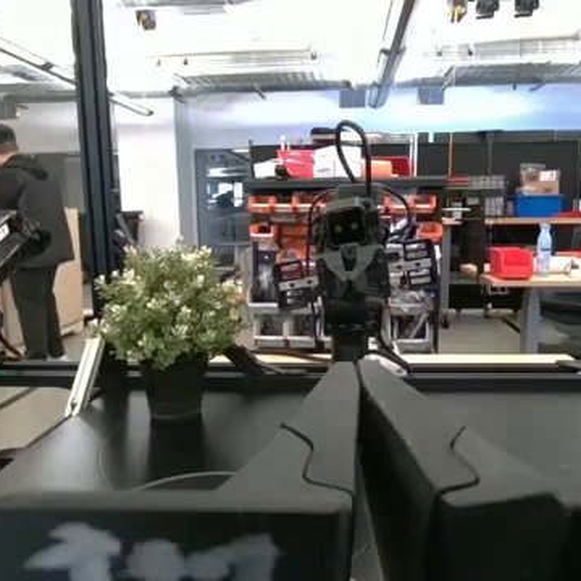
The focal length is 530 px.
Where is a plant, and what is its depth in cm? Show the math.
Position in the image: (173, 309)
Opposite edges: (103, 315), (238, 294)
Size in pixels = sqrt((238 - 103)^2 + (315 - 294)^2) = 137 px
Physical size ≈ 15.4 cm
Depth = focal length * physical size / size in pixels = 530 * 15.4 / 137 = 59.6 cm
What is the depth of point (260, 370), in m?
0.743
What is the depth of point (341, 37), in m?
4.303
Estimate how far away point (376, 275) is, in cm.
56.9
